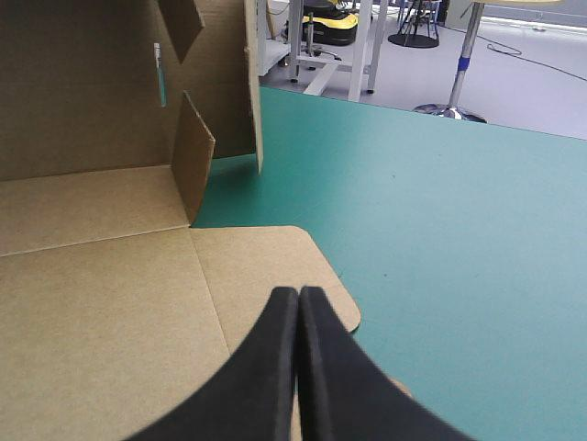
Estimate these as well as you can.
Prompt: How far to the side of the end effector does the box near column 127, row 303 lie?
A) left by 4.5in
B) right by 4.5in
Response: A

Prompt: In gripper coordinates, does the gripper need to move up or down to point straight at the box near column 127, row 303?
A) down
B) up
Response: A

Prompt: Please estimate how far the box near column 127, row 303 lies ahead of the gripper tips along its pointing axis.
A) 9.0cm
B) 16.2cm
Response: B

